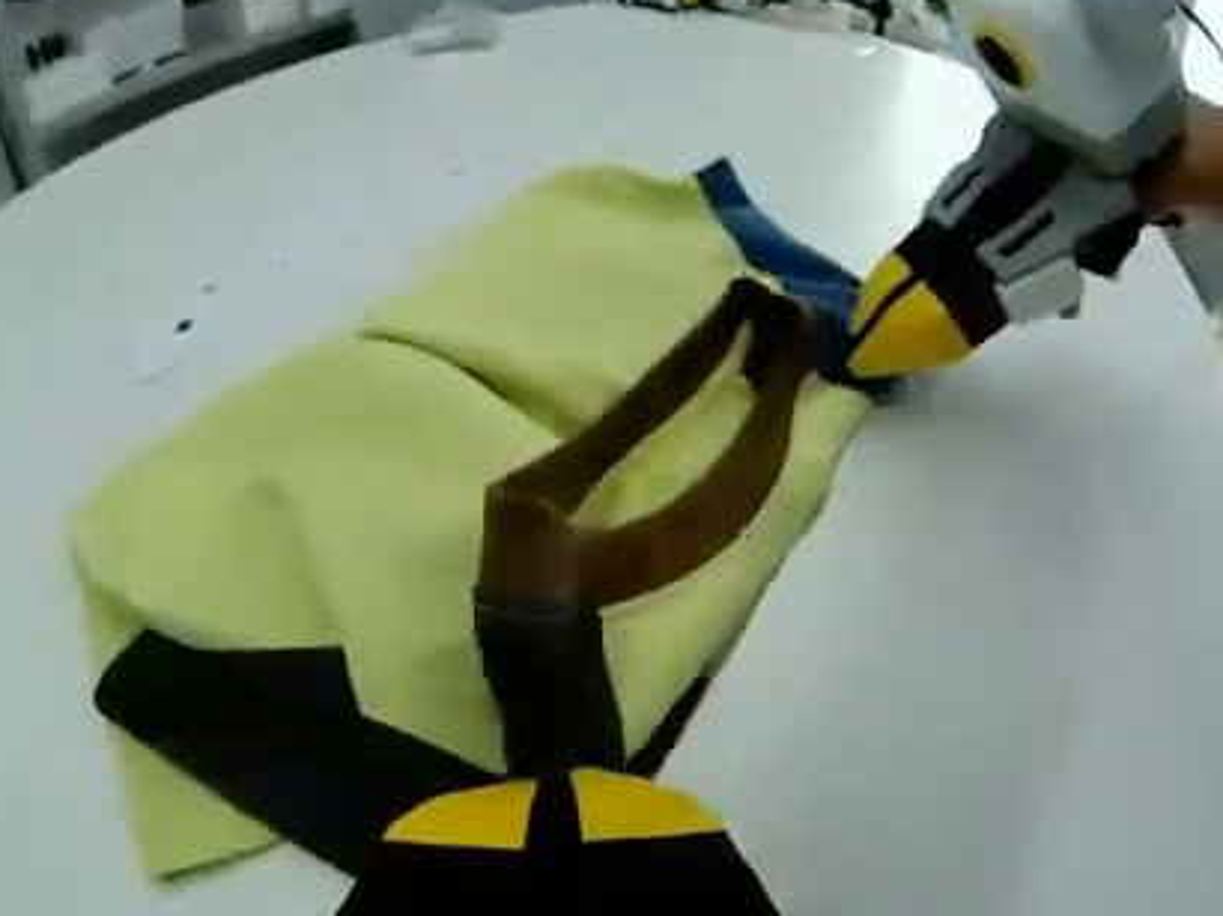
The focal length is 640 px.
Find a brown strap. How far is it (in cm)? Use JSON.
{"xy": [538, 559], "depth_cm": 13.8}
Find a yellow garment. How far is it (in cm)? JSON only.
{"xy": [305, 514], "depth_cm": 16.2}
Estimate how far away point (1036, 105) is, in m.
0.141
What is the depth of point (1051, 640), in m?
0.162
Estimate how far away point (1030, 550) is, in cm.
18.5
